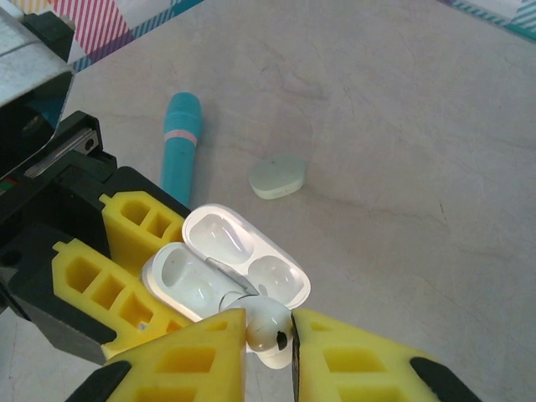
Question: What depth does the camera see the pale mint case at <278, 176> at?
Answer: 0.337 metres

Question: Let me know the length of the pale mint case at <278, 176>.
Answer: 0.059 metres

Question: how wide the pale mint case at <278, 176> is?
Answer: 0.042 metres

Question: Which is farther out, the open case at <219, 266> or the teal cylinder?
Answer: the teal cylinder

